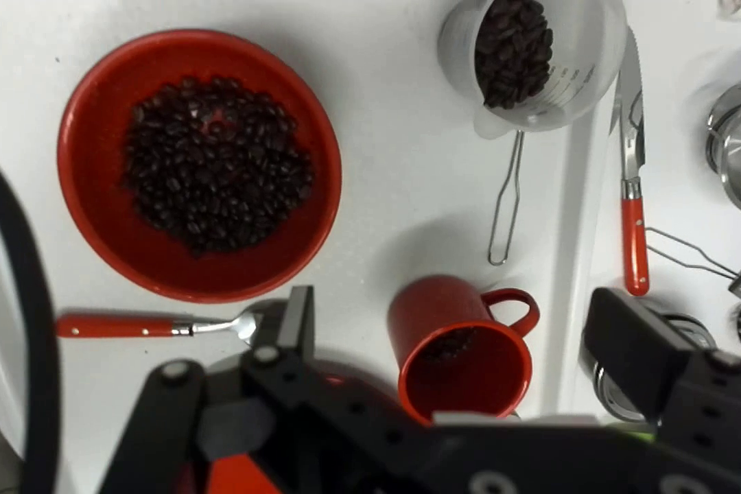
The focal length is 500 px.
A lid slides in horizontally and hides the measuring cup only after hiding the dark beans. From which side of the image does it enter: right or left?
left

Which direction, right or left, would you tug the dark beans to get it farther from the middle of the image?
left

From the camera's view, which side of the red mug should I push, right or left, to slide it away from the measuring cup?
right

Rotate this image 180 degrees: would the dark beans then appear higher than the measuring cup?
yes

